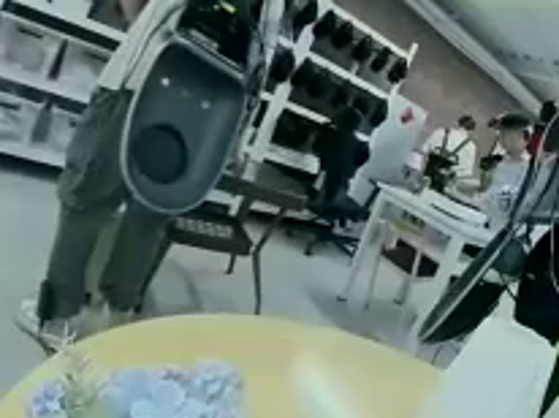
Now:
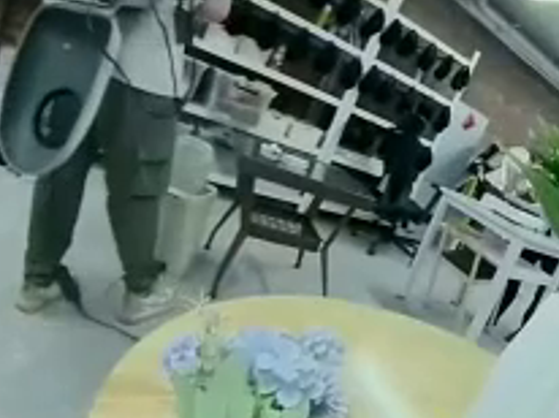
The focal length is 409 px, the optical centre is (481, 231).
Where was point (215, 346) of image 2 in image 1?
[80, 394]
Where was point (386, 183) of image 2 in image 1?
[322, 180]
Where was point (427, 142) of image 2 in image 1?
[364, 137]
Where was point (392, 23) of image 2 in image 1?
[326, 13]
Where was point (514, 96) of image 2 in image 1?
[452, 88]
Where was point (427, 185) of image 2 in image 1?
[365, 181]
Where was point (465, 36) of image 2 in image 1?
[402, 27]
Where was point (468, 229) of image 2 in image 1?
[407, 225]
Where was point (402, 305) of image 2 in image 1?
[342, 308]
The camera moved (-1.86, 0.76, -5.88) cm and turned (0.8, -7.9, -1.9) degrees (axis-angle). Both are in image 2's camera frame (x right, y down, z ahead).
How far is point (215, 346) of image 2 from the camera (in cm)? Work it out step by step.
Same point in image 1: (80, 394)
Lens distortion: too large to triangulate
Depth ~ 26.2 cm
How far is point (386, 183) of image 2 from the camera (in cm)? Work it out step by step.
Same point in image 1: (322, 180)
Lens distortion: too large to triangulate
Depth ~ 317.7 cm
